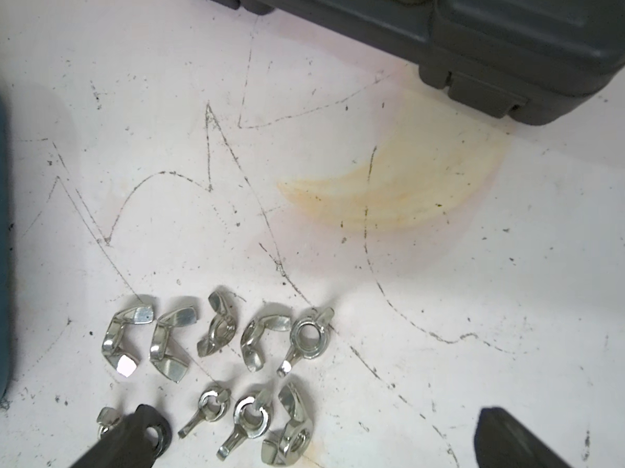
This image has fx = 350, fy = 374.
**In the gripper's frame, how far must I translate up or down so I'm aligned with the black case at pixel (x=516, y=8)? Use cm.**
Move 9.7 cm up.

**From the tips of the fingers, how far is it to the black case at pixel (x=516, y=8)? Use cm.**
Around 14.6 cm, I'd say.

